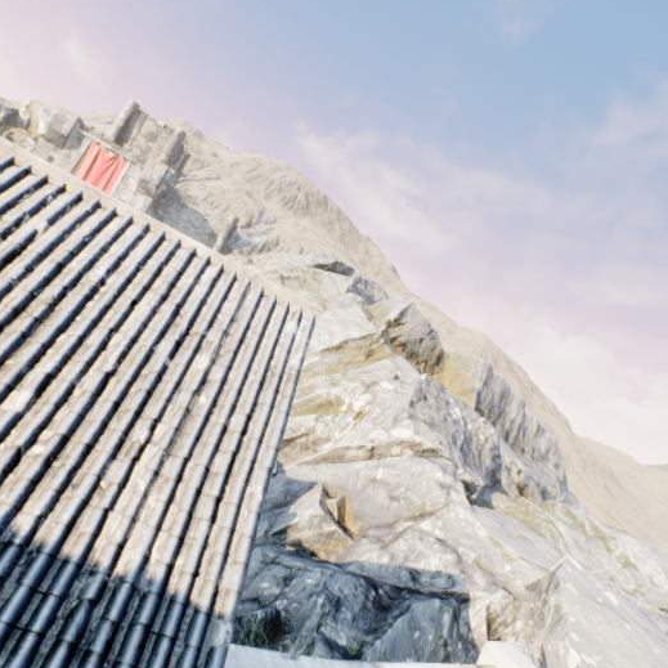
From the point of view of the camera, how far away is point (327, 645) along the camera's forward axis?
7401mm

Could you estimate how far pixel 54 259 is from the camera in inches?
152

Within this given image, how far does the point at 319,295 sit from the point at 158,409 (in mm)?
30889

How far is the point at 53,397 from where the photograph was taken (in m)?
3.26

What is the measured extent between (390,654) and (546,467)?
27023 mm

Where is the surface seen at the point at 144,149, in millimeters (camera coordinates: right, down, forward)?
(-17914, -17460, 37389)

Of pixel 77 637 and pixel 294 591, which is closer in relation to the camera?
pixel 77 637

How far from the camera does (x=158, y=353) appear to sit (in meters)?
3.93

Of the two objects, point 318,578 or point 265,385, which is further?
point 318,578

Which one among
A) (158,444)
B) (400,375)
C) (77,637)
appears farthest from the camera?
(400,375)

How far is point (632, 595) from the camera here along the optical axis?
1314 cm

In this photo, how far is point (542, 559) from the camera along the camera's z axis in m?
13.9

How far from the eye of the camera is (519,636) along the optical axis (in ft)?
27.9

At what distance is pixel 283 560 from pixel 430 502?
15.9 ft

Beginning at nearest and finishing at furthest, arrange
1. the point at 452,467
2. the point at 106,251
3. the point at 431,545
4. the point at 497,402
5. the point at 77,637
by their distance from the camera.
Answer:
the point at 77,637, the point at 106,251, the point at 431,545, the point at 452,467, the point at 497,402

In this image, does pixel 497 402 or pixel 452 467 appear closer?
pixel 452 467

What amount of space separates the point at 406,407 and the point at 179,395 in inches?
561

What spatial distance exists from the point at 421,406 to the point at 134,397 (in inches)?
617

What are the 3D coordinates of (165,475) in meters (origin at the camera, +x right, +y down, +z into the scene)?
(-1.40, 1.16, 3.42)

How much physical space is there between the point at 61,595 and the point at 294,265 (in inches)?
1370

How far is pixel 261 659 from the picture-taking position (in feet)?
13.9

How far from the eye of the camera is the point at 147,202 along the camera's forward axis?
1296 inches

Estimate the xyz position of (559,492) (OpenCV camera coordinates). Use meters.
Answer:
(14.17, 9.90, 27.17)
